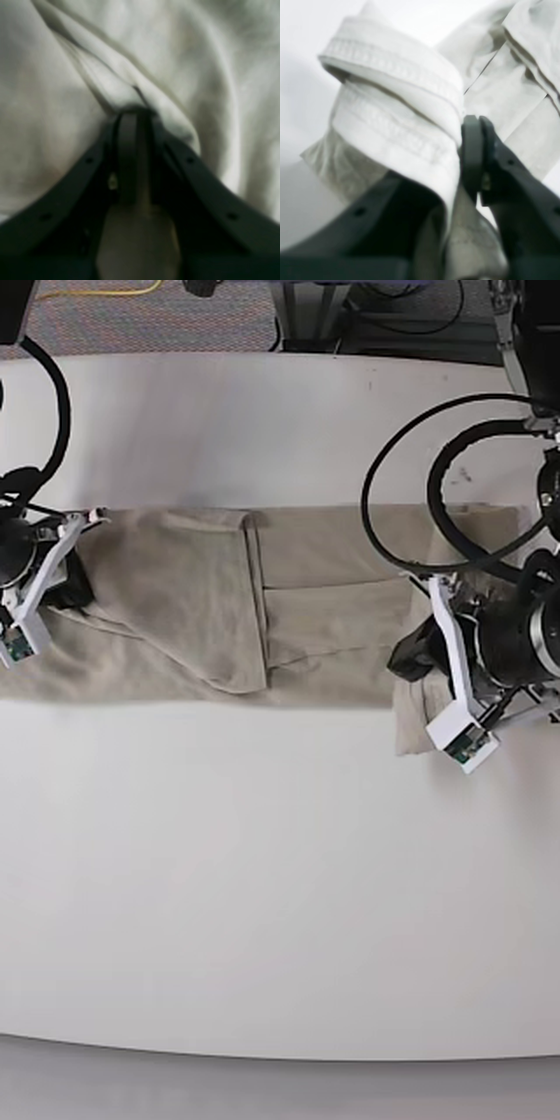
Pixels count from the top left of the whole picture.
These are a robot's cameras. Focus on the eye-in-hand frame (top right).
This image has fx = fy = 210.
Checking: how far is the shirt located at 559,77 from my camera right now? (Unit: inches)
8.1in.
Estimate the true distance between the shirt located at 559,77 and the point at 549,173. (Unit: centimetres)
10.6cm.
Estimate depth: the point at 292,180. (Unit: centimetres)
21.7cm.
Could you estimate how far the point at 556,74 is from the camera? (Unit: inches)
8.1in.
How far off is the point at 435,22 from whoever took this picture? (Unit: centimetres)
21.4cm.
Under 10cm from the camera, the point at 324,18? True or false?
False.
